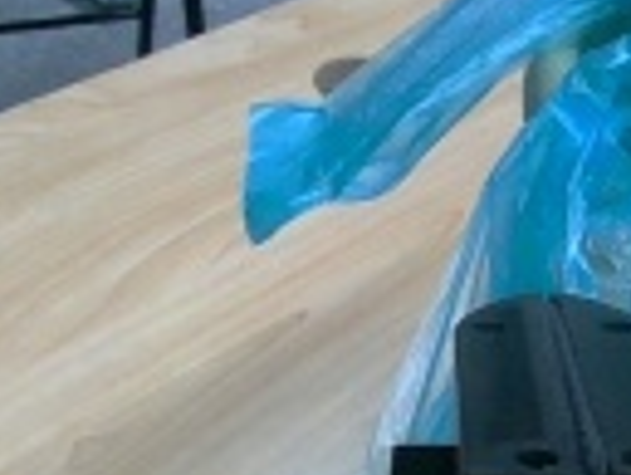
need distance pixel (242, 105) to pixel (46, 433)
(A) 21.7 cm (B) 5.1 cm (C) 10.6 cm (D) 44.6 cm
A

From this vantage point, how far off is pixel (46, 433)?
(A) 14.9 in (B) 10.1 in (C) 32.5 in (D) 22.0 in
A

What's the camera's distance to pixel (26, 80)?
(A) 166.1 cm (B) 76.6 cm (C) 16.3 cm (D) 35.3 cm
A

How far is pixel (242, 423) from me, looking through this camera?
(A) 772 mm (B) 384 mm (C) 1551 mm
B

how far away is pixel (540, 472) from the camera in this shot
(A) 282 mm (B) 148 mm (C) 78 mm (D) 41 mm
C

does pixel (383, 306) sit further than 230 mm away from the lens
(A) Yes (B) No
A

